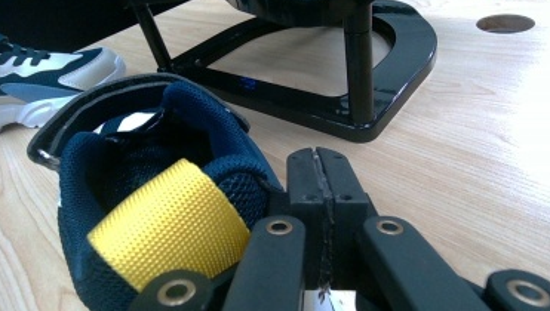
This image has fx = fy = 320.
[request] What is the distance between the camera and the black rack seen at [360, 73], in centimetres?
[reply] 19.8 cm.
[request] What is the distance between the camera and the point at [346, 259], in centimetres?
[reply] 7.7 cm.
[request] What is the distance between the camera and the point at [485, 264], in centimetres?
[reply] 14.5 cm.
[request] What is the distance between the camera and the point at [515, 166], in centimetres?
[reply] 18.2 cm.
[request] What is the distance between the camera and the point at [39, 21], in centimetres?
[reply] 87.7 cm.
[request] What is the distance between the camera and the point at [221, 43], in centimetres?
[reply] 39.7 cm.
